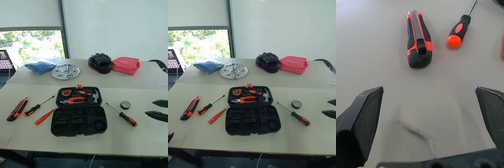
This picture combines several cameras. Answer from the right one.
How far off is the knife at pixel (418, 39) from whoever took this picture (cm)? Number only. 19.5
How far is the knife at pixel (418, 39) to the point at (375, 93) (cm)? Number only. 13.0
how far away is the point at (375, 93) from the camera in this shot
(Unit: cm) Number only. 8.8
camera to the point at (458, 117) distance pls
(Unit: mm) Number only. 147
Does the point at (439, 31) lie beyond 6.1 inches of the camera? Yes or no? Yes.
